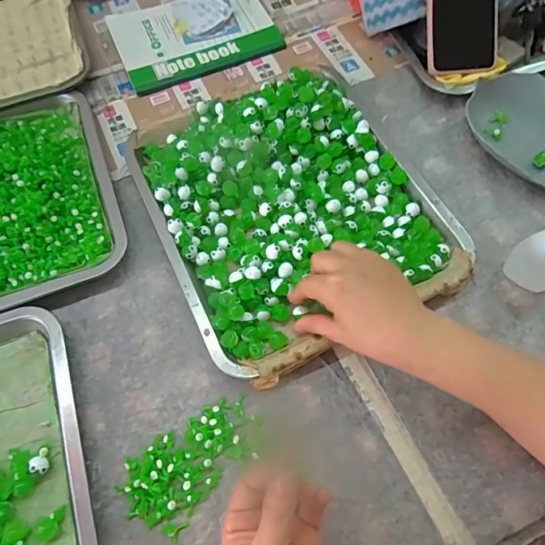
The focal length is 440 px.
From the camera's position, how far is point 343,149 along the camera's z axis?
1.529 feet

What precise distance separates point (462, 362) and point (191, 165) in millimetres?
313

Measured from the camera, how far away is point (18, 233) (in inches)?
16.72

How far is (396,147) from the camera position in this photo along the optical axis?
0.474 m

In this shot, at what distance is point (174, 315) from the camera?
408 mm

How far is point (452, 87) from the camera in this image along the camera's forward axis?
19.53 inches

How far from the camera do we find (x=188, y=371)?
0.383m

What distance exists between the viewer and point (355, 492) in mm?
337

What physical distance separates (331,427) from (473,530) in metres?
0.128

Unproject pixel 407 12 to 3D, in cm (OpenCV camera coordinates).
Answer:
(15.2, -29.1, 50.7)

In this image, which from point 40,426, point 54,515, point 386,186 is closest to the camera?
point 54,515

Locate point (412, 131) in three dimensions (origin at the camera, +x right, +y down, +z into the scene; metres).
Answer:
(0.155, -0.155, 0.493)

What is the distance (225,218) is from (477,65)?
0.336 metres

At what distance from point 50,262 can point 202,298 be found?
6.23 inches

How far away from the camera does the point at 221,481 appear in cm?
34.2

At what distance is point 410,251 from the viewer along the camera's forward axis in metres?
0.417

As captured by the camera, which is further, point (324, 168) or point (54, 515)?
point (324, 168)

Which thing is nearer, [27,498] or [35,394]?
[27,498]

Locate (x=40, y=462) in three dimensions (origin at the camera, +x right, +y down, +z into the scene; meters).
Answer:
(-0.187, 0.153, 0.343)

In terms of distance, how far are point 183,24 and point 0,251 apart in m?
0.360

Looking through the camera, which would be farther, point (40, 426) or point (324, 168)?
point (324, 168)

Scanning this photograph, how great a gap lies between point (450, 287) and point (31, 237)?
0.398 metres

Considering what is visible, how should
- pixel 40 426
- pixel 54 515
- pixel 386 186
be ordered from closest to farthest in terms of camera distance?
pixel 54 515 < pixel 40 426 < pixel 386 186
